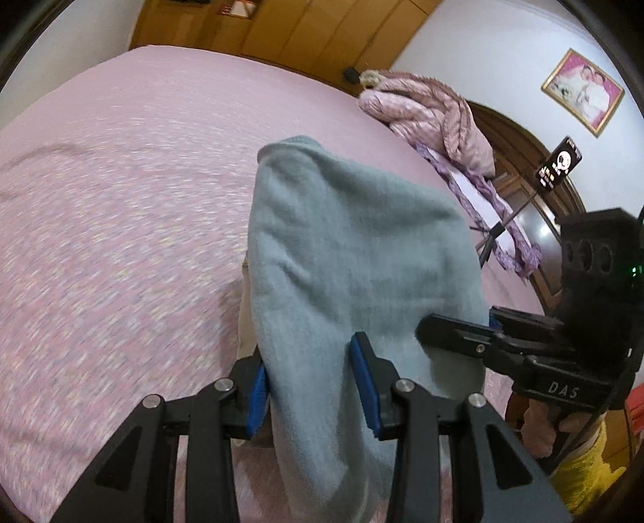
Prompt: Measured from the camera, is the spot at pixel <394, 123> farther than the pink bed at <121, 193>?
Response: Yes.

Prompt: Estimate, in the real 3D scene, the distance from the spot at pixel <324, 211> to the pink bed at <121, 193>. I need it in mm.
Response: 253mm.

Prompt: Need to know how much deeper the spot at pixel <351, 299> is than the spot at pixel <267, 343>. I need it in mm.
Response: 28mm.

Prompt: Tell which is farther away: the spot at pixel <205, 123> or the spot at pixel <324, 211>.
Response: The spot at pixel <205, 123>.

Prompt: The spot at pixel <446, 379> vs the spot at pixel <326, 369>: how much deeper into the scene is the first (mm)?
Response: 30mm.

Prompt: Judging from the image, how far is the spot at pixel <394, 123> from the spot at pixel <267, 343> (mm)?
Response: 1333mm.

